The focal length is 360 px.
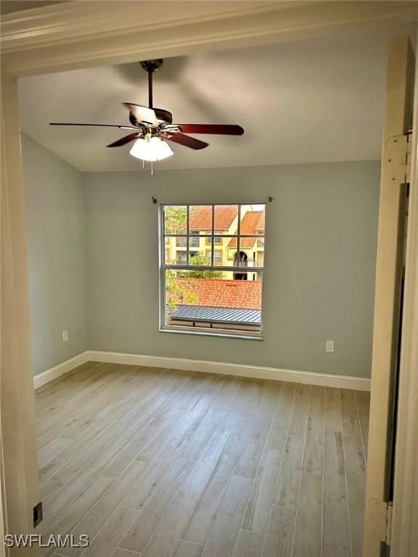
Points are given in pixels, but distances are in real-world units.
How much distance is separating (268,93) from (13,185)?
1996mm

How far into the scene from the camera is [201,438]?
2.86 m

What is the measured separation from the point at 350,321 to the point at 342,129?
1.86 metres

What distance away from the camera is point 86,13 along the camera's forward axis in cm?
104

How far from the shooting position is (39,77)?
2.51 m

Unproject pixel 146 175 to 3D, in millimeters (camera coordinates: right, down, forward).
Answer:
(-734, -1209, 4219)

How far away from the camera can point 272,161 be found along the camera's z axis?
374 cm

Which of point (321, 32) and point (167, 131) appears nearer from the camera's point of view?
point (321, 32)

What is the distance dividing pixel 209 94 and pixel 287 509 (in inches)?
110

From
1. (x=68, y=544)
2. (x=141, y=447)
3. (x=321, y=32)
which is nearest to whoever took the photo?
(x=321, y=32)

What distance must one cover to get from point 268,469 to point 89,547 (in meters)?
1.20

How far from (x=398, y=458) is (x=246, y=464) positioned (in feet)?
5.66

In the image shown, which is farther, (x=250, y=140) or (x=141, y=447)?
(x=250, y=140)

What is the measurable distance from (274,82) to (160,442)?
2741 millimetres

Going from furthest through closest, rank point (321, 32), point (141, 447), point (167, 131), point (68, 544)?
point (141, 447) > point (167, 131) > point (68, 544) > point (321, 32)

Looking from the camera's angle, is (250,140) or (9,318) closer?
(9,318)

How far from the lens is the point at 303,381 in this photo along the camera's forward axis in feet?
12.8

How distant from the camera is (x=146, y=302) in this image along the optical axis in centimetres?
437

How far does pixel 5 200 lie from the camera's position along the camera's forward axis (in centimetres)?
117

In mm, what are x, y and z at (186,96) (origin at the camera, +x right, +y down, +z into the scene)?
(-171, -1366, 2699)

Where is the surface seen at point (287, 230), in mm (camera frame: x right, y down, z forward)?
(837, -513, 3834)

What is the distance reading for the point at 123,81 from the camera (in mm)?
2500

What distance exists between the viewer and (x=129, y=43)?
1068 millimetres
